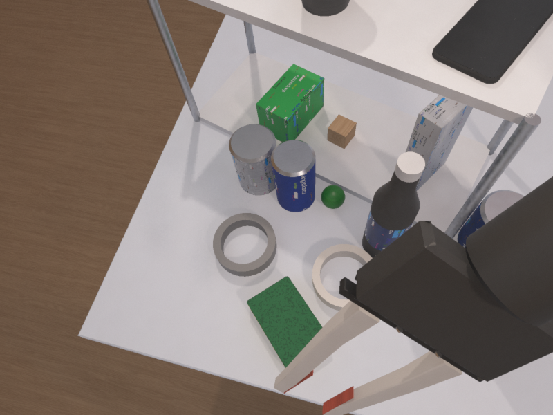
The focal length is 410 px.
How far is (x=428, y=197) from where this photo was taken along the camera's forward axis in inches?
26.58

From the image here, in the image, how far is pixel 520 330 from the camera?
0.786ft

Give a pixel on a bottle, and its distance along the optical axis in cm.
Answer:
(394, 205), 50.5 cm

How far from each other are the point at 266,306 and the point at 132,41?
1.942 metres

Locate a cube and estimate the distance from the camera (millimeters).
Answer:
[341, 131], 706 millimeters

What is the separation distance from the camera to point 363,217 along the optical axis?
682mm

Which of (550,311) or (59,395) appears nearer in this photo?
(550,311)

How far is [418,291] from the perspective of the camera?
0.236 metres

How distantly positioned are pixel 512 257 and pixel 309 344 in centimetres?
15.6

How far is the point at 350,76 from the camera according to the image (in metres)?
0.828

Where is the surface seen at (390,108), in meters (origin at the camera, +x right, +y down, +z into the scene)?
(0.214, -0.184, 0.766)

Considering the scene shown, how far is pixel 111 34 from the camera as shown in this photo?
2.140 m

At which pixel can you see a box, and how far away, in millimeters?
(437,133), 541 millimeters

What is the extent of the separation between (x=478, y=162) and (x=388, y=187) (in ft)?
0.946

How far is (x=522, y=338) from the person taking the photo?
24.3cm

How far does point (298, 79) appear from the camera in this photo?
0.720 m

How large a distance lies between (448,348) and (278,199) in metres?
0.451

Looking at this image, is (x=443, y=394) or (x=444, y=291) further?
(x=443, y=394)

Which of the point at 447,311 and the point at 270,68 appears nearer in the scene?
the point at 447,311

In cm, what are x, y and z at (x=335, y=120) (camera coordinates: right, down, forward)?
(10.4, -15.2, 71.8)
